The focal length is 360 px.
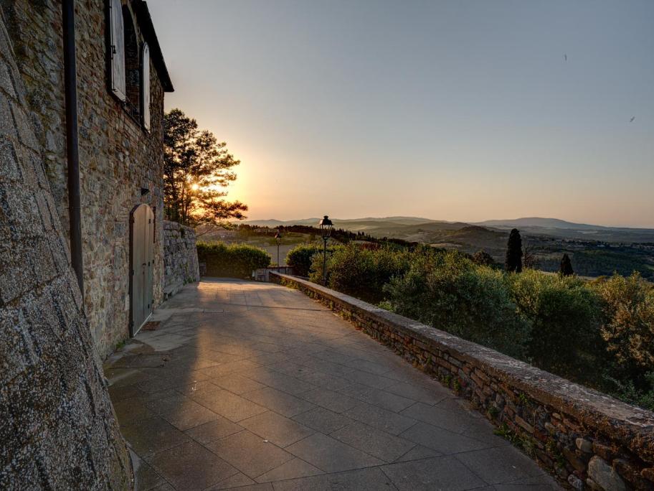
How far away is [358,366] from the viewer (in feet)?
14.9

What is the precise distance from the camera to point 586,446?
2408 millimetres

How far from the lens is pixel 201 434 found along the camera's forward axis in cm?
281

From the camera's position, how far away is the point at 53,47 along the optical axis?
10.5 feet

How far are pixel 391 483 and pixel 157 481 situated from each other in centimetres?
149

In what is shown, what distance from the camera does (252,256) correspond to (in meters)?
18.0

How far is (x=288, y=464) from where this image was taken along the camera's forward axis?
2.50 m

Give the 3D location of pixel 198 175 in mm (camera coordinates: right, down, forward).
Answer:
(-8285, -4513, 23384)

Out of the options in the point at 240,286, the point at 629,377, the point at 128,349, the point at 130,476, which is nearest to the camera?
the point at 130,476

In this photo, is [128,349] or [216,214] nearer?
[128,349]

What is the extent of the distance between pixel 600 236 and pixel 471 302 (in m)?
89.1

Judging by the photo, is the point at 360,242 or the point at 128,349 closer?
the point at 128,349

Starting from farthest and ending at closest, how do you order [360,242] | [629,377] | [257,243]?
[257,243]
[360,242]
[629,377]

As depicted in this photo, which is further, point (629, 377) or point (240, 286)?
point (240, 286)

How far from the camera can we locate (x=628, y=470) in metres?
2.15

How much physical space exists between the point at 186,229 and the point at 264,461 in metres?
11.0

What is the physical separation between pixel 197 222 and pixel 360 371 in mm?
21183

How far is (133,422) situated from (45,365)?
212 cm

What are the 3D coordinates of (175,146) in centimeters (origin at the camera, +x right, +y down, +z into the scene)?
(-958, -621, 2280)

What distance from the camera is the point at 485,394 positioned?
3.46 metres

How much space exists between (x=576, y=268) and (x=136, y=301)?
32.1 meters

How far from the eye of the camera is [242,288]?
448 inches

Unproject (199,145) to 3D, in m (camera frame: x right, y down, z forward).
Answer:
(-8.21, -6.43, 23.29)
